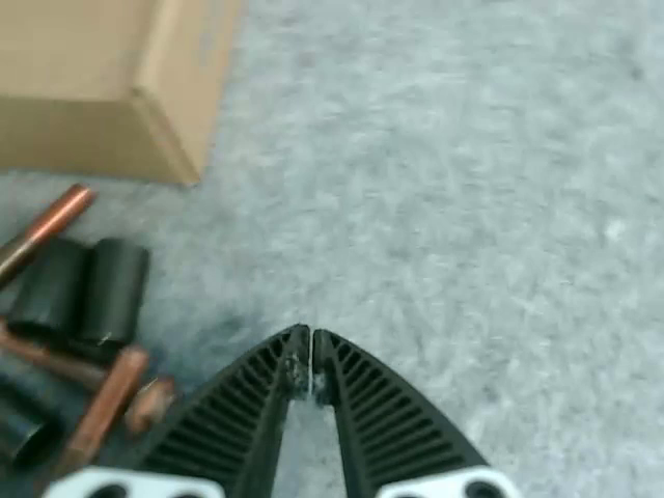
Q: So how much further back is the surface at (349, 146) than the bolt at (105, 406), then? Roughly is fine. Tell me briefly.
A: The surface at (349, 146) sits deeper in the scene than the bolt at (105, 406), by 0.06 m.
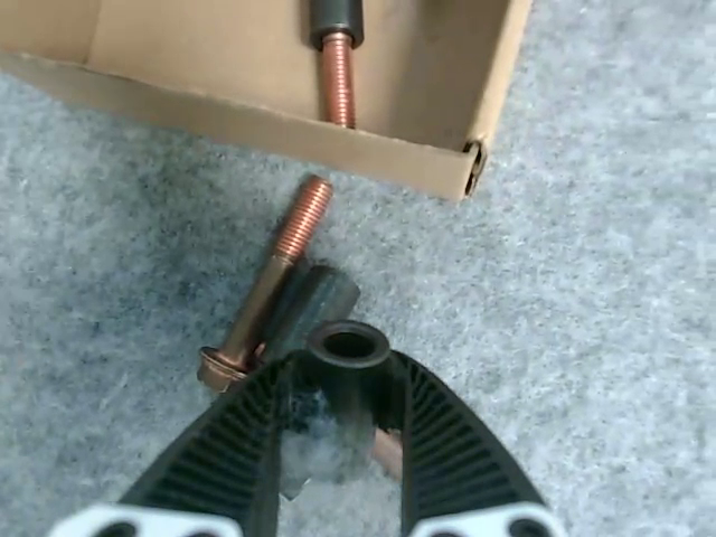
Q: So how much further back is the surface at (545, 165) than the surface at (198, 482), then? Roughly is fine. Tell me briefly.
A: The surface at (545, 165) sits deeper in the scene than the surface at (198, 482), by 0.08 m.
